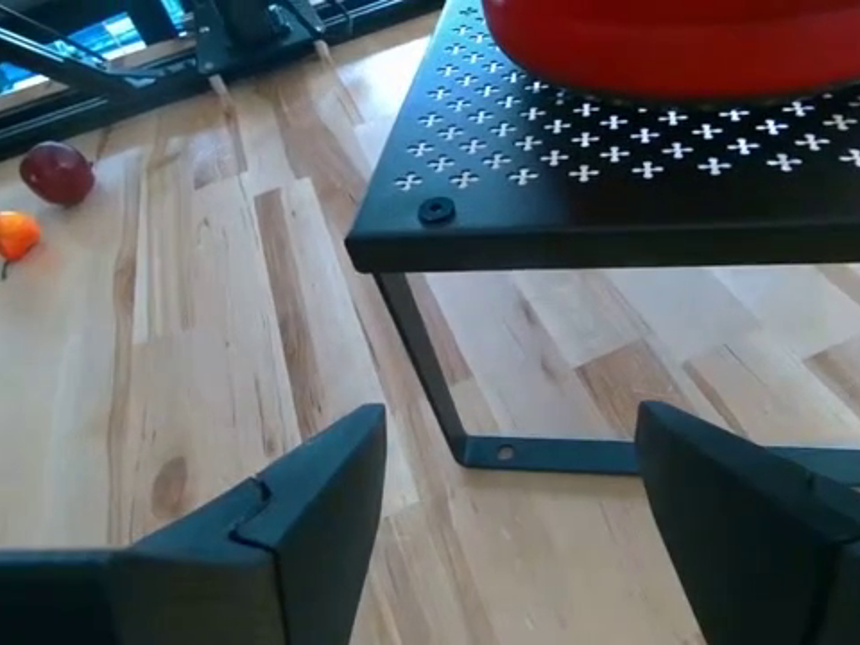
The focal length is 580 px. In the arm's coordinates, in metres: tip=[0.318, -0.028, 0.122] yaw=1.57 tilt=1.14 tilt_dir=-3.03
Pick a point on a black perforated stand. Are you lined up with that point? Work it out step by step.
Black perforated stand: at (536, 178)
Going straight down, the gripper lands at: (582, 629)
Error right in the picture ≈ 0.009 m, ignoring height (the point only appears left of the landing spot because of the viewpoint)
Error up in the picture ≈ 0.072 m
Picture right, in the arm's axes = (cos(yaw), sin(yaw)) = (cos(1.57), sin(1.57)) = (0.001, 1.000)
Picture up, in the arm's axes = (-sin(yaw), cos(yaw)) = (-1.000, 0.001)
Move = error right * picture right + error up * picture up = 0.009 * (0.001, 1.000) + 0.072 * (-1.000, 0.001) = (-0.072, 0.009) m
Target = tip + move = (0.318, -0.028) + (-0.072, 0.009) = (0.246, -0.019) m
Distance to move = sqrt((-0.072)^2 + 0.009^2) = 0.073 m
Lined up (within 0.02 m)? 0.073 >= 0.02, so no
